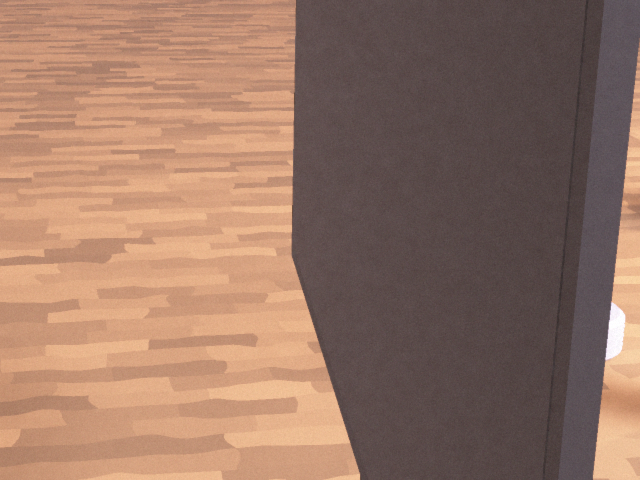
Find out if the spot at (300, 319) is farther than 0.5 metres from the camera Answer: yep
Work out how far the spot at (607, 359) is from the camera's viewpoint. Answer in a sentence. Answer: From the viewpoint of this photo, the spot at (607, 359) is 1.009 metres away.
Need to know how much deeper the spot at (274, 127) is than the spot at (520, 398). Answer in a sentence. Answer: Relative to the spot at (520, 398), the spot at (274, 127) is further back by 1.503 metres.
